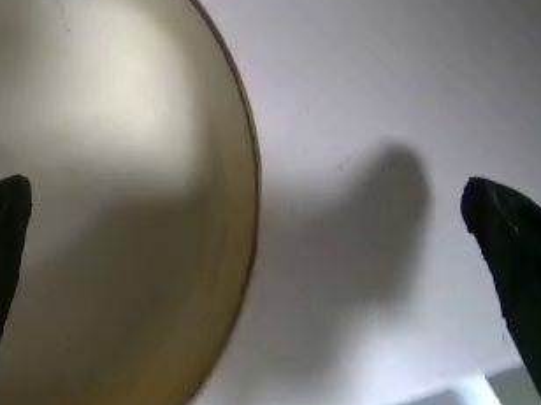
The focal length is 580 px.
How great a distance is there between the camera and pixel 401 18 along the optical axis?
0.565 ft

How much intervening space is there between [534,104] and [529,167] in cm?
1.9

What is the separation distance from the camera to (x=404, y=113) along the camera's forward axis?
0.562ft

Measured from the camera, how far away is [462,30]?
174 mm

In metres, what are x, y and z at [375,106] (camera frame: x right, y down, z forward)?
(0.030, -0.028, 0.170)

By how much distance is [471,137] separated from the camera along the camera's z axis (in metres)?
0.17

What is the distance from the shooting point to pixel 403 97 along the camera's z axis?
0.563ft

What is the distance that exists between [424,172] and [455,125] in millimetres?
17

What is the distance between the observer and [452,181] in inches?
6.78

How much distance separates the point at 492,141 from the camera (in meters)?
0.17

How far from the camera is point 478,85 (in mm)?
174

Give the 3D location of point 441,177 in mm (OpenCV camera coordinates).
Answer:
(49, -7, 172)

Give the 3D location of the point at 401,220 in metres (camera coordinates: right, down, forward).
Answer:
(0.037, 0.005, 0.170)

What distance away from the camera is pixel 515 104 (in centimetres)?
17.5
